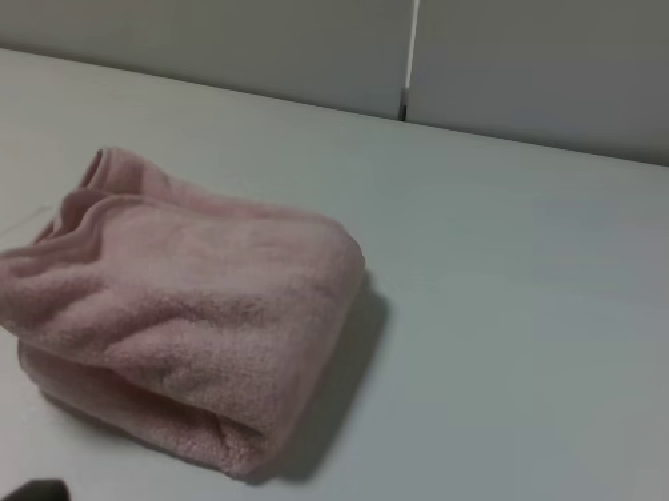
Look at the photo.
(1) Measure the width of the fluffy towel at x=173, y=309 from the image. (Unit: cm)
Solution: About 17 cm, judging by the image.
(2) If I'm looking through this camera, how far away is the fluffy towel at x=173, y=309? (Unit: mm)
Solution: 421 mm, roughly.
